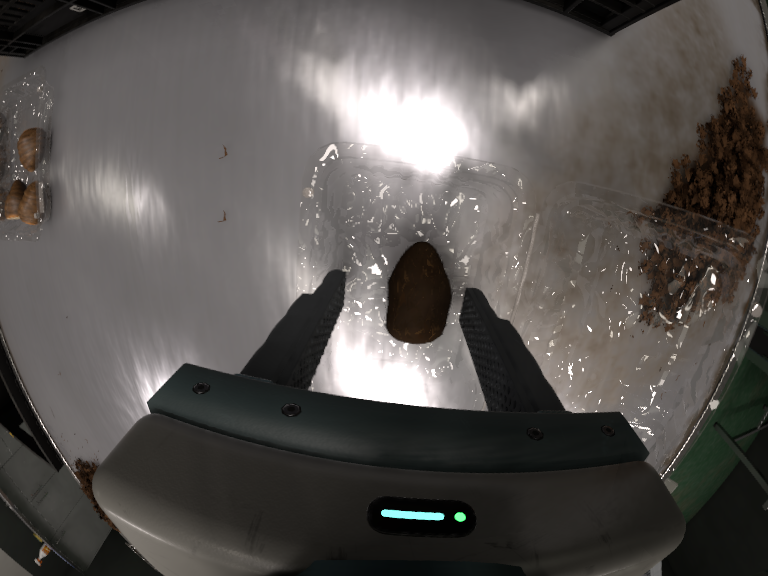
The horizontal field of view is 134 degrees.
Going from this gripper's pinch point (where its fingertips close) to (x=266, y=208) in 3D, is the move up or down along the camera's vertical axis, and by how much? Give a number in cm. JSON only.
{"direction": "up", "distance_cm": 5.9}

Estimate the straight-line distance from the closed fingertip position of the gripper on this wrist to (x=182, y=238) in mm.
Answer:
174

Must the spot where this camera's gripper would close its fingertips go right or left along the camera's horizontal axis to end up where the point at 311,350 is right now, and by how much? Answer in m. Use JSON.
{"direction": "left", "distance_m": 0.041}

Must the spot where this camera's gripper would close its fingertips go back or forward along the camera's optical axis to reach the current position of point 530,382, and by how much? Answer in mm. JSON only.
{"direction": "back", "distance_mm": 100}

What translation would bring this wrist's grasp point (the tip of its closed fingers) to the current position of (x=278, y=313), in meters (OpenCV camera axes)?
(-0.091, 0.014, 0.027)

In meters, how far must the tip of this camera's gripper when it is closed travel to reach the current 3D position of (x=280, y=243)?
0.09

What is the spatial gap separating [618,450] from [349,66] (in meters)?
0.23

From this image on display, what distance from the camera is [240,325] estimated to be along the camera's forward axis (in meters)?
0.24

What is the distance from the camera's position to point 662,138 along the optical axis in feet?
0.56

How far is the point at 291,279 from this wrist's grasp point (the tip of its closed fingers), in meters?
0.08

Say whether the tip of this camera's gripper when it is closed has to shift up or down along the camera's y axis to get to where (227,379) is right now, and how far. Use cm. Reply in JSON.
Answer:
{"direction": "down", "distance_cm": 1.8}

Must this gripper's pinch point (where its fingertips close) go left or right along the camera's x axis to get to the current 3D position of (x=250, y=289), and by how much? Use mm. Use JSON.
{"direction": "left", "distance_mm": 112}

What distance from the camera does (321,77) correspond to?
176 mm

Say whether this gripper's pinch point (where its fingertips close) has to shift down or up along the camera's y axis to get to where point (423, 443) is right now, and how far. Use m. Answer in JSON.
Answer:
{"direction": "down", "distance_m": 0.028}

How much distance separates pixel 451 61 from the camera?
16.9cm

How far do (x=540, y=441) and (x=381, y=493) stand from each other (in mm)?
41

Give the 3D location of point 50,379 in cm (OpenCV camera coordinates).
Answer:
(-51.5, 14.1, 30.3)

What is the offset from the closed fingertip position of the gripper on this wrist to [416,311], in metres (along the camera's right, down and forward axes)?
(0.006, 0.008, -0.023)

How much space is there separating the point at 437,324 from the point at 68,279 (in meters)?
0.38

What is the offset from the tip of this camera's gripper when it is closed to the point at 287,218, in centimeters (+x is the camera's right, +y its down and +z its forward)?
(-7.7, -5.2, 0.2)
